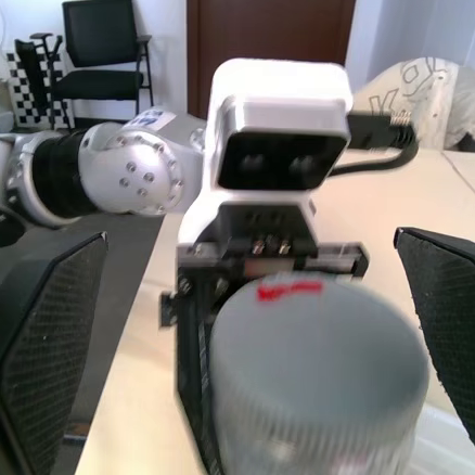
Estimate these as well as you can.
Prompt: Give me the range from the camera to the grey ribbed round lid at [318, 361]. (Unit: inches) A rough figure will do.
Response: 4 inches

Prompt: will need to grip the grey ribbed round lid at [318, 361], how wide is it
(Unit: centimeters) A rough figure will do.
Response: 5 centimeters

